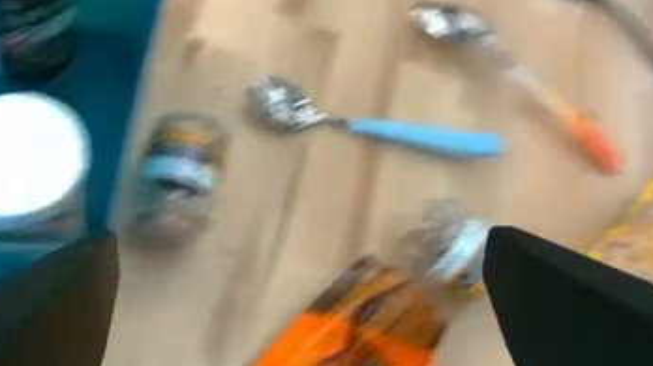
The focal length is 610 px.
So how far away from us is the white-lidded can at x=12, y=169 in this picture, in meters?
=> 0.182 m.
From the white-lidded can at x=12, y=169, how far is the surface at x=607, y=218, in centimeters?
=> 35.4 cm.
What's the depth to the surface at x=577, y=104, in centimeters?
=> 44.1 cm.
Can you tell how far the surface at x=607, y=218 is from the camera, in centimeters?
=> 40.6 cm.
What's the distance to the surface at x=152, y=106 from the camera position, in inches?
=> 13.0 in.
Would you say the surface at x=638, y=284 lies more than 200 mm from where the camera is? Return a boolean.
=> False
